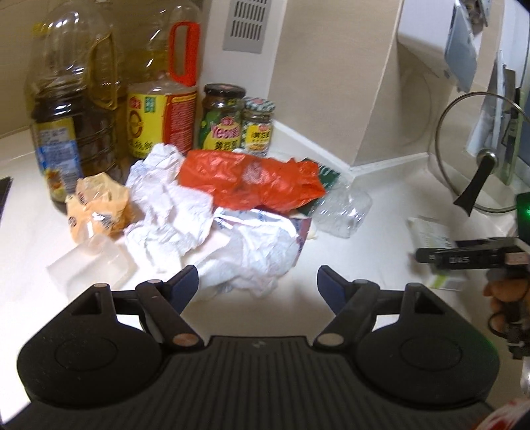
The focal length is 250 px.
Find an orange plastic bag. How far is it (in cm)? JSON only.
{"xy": [240, 181], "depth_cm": 24.3}
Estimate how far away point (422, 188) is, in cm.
49.7
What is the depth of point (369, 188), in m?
0.389
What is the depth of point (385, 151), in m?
0.385
